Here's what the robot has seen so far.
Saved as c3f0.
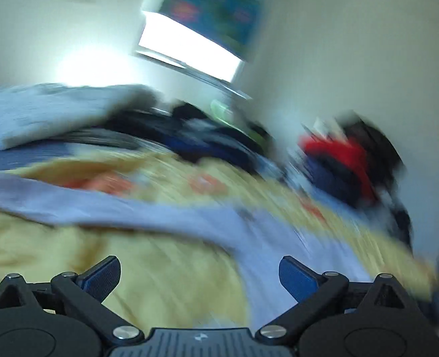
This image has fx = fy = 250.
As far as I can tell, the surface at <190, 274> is 27.2 centimetres from the camera.
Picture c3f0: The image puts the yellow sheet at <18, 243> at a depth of 20.0 centimetres.
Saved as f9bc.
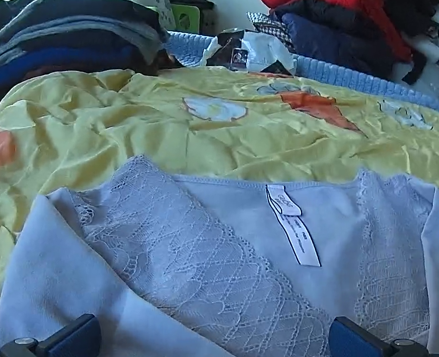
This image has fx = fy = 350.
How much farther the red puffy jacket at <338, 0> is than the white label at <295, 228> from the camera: 107.3 centimetres.
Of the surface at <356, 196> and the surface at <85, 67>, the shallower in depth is the surface at <356, 196>.
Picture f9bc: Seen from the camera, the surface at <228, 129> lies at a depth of 32.2 centimetres.
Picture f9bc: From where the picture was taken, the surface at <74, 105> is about 31.7 centimetres away.
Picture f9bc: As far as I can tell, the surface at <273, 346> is 13.4 centimetres from the camera.
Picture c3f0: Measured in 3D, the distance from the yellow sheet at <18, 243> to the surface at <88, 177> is 22.3 centimetres.
